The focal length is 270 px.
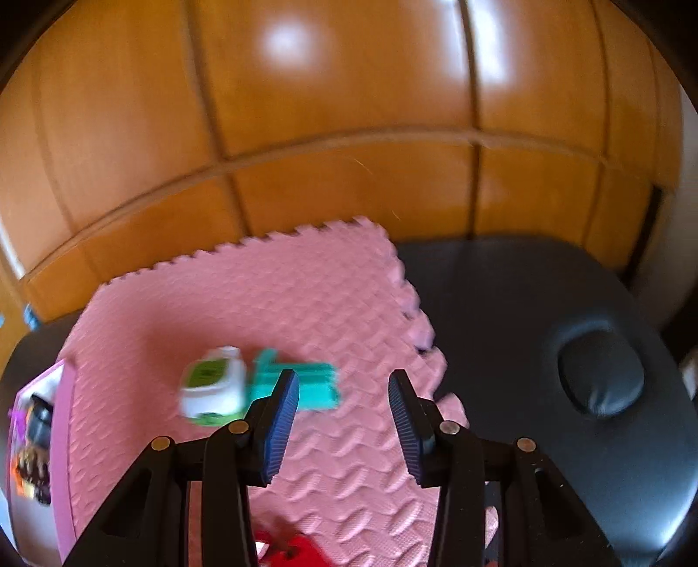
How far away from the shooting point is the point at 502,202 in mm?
391

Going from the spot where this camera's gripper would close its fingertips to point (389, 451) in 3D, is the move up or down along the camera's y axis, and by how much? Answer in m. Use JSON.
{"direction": "down", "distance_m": 0.063}

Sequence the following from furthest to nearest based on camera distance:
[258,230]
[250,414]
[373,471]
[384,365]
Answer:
[258,230]
[384,365]
[373,471]
[250,414]

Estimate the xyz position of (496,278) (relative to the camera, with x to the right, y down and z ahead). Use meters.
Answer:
(0.195, -0.033, 0.301)

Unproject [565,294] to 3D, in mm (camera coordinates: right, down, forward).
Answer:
(301, -13, 272)

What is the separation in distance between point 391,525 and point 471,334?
0.585 feet

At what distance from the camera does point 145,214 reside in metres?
0.347

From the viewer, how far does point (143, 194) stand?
323 mm

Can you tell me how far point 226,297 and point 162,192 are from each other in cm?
22.6

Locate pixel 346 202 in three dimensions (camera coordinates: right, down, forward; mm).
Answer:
(5, -155, 388)

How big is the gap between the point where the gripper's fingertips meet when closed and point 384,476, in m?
0.083

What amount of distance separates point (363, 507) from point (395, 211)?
1.285ft

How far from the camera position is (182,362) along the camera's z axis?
0.238 meters

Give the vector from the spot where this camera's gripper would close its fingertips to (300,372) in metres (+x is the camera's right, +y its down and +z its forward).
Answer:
(-0.030, 0.010, 0.049)

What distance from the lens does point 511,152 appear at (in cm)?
32.9

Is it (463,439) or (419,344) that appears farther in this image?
(419,344)

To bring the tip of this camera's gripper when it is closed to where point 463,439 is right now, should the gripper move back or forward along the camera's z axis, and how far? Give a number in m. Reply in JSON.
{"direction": "back", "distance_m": 0.062}

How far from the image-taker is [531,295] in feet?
0.913

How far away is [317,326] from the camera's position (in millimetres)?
255

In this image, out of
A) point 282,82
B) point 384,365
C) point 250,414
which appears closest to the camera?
point 250,414

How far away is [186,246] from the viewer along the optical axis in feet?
1.316

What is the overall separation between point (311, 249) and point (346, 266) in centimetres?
6.8

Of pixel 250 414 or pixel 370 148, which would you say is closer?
pixel 250 414

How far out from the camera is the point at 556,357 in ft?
0.706

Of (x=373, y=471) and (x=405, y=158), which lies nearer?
(x=373, y=471)

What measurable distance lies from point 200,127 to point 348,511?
45.5 cm

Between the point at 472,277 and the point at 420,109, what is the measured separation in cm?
24.7
